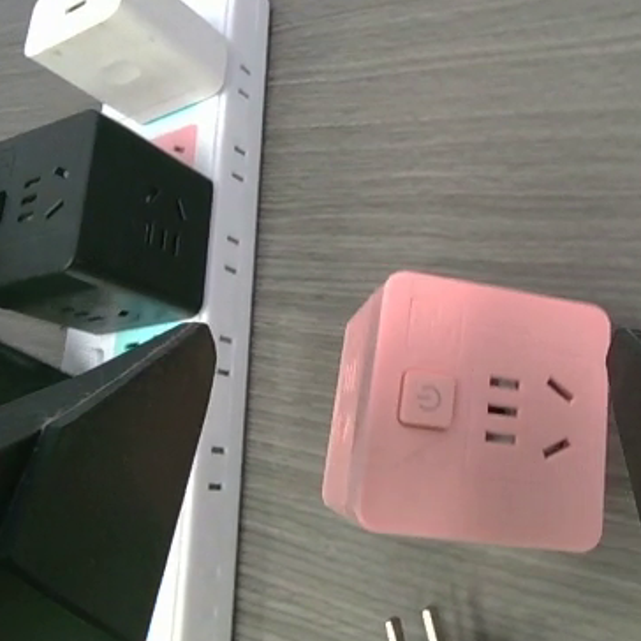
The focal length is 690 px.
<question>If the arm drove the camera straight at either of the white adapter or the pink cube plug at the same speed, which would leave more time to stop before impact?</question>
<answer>the white adapter</answer>
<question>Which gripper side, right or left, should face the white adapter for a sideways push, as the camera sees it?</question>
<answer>left</answer>
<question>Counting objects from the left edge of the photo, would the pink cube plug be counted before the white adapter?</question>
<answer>no</answer>
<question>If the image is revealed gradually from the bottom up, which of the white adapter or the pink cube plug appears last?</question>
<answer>the white adapter</answer>
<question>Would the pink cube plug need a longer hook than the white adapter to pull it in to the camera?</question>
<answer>no</answer>
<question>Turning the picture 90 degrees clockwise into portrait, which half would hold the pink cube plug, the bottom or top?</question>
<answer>bottom</answer>
